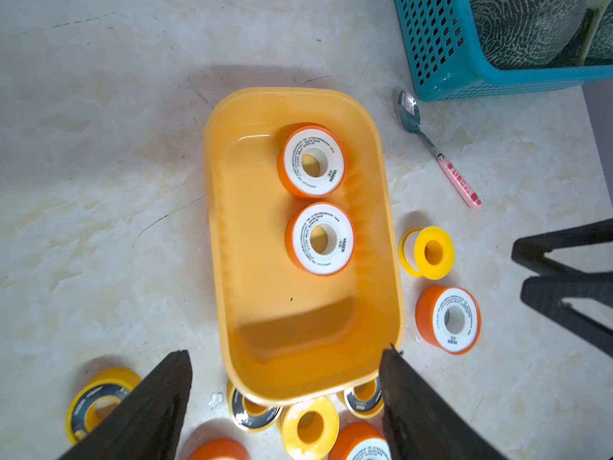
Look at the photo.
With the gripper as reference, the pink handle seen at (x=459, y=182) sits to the right.
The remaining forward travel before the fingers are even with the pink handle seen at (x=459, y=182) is 25.3 centimeters.
